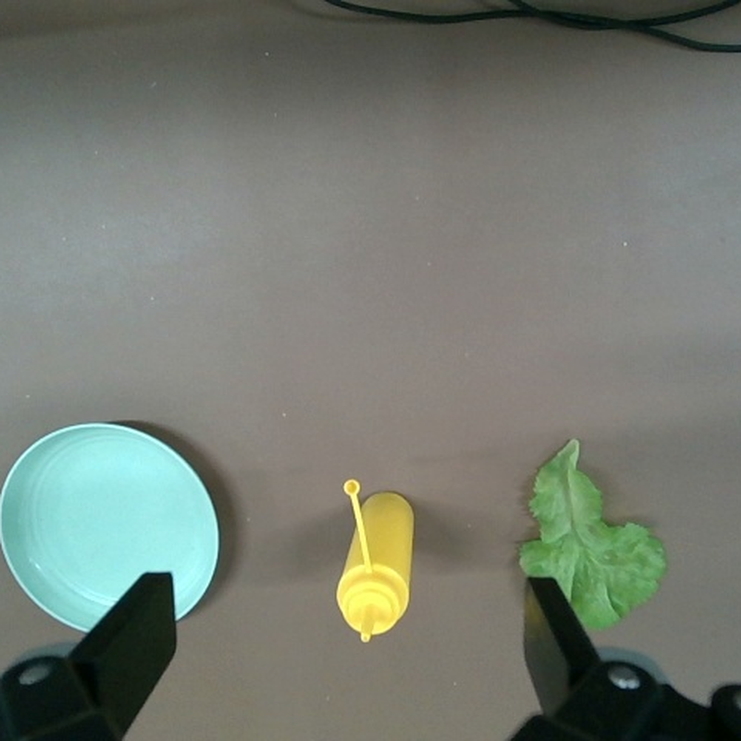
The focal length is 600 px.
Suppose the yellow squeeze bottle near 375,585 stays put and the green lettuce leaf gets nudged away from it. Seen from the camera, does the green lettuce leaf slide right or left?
right
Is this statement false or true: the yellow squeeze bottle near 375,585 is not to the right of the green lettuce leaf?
true
